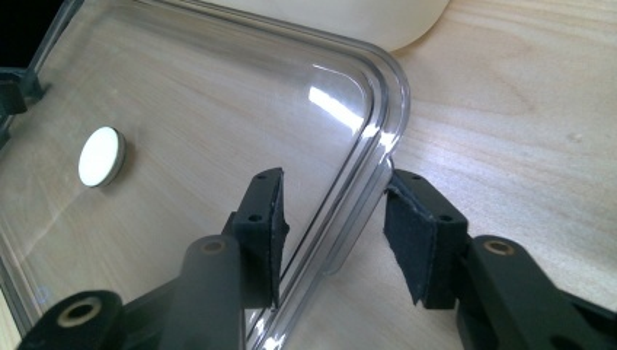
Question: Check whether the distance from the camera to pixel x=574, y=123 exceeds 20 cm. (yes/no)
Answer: No

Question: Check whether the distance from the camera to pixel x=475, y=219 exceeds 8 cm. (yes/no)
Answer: Yes

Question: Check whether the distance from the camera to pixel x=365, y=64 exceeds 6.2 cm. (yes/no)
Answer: Yes

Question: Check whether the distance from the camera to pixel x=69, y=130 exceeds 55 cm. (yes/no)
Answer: No

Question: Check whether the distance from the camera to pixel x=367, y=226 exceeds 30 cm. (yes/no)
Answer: No

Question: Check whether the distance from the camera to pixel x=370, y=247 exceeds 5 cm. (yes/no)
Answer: Yes

